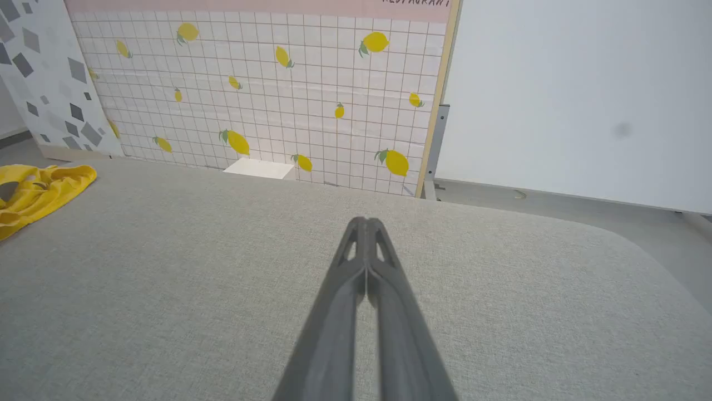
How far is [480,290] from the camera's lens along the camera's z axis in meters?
0.29

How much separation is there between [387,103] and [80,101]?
1.23 meters

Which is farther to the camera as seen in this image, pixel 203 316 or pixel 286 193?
pixel 286 193

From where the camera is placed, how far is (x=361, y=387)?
0.21 metres

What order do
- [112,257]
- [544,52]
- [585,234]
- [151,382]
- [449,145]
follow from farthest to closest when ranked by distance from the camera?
1. [449,145]
2. [544,52]
3. [585,234]
4. [112,257]
5. [151,382]

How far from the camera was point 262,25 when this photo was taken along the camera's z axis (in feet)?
2.60

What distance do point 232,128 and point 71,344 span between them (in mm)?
883

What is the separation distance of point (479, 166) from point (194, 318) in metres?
1.08

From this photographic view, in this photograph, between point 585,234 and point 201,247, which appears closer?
point 201,247

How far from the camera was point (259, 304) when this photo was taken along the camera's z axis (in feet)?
0.84

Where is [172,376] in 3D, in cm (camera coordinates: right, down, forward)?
(-14.1, 13.6, 20.3)

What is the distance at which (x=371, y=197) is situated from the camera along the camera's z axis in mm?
444

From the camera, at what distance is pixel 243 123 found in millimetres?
969

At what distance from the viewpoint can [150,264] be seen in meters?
0.29

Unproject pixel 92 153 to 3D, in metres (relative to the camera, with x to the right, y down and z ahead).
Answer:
(-1.198, -0.204, 1.198)

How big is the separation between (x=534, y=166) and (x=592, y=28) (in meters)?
0.46

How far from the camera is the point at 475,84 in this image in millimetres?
937

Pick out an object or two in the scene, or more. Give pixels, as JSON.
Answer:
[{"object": "garment", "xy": [38, 192]}]
